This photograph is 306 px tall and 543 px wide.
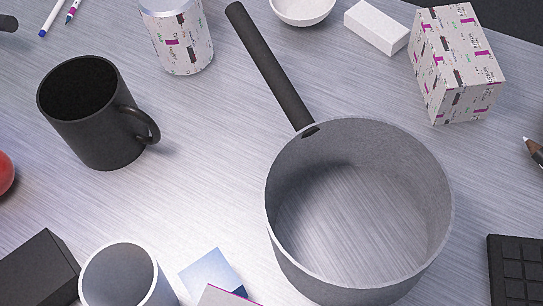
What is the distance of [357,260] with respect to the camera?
0.491m

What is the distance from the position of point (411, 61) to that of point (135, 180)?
375 mm

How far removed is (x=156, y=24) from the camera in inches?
22.11

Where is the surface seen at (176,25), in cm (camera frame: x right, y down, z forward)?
(-11.1, -14.9, 56.2)

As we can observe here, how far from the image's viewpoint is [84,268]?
393mm

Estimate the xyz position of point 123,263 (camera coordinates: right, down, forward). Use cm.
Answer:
(-13.3, 9.9, 43.1)

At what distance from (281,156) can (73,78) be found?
0.266m

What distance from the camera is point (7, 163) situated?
548mm

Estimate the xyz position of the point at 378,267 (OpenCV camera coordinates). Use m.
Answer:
(0.108, 0.115, 0.485)

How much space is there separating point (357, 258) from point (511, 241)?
0.501ft

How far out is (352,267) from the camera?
488mm

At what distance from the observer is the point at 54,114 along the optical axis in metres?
0.539

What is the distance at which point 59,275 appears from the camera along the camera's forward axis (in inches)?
18.45

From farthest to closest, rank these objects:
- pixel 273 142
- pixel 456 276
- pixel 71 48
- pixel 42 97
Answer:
pixel 71 48 > pixel 273 142 > pixel 42 97 > pixel 456 276

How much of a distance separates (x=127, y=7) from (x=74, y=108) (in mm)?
217

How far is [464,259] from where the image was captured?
487 millimetres

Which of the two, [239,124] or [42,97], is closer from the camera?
[42,97]

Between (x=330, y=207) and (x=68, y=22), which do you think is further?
(x=68, y=22)

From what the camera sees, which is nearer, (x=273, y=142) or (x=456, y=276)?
(x=456, y=276)

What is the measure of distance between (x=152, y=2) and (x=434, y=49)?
1.068ft

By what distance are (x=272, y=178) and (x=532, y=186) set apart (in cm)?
28.7

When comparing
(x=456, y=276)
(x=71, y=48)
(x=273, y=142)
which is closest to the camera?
(x=456, y=276)

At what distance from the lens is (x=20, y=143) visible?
605mm
